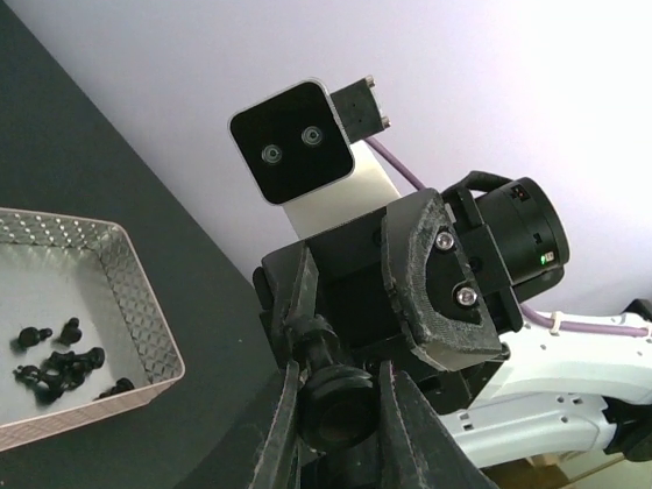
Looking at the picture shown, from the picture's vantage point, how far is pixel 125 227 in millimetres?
542

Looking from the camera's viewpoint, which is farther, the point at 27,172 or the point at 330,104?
the point at 27,172

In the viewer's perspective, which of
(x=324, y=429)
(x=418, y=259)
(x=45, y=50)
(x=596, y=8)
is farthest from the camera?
(x=45, y=50)

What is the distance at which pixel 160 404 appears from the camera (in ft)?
1.42

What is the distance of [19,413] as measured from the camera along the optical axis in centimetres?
33.0

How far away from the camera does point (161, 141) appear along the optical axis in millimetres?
695

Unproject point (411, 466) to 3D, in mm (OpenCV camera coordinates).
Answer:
(11, 28, 57)

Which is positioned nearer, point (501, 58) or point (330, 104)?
point (330, 104)

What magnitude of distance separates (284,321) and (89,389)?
0.34 meters

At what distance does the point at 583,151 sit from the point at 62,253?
0.63 metres

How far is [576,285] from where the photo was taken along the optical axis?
0.66 m

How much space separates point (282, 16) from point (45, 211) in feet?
1.26

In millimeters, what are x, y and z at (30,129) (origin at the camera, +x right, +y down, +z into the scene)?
(-330, -128, 511)

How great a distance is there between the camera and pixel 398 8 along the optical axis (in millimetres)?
585

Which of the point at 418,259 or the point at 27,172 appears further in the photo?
the point at 27,172

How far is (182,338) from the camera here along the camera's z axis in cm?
50.8

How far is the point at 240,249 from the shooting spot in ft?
2.39

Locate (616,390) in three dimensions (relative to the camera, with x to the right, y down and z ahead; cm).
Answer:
(23.0, 11.6, 35.4)

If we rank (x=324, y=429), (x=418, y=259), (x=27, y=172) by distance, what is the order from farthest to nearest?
(x=27, y=172), (x=418, y=259), (x=324, y=429)

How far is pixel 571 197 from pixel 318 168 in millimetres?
553

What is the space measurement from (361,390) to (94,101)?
74.7 cm

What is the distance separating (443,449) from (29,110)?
0.62 metres

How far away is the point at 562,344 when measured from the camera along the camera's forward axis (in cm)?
32.7
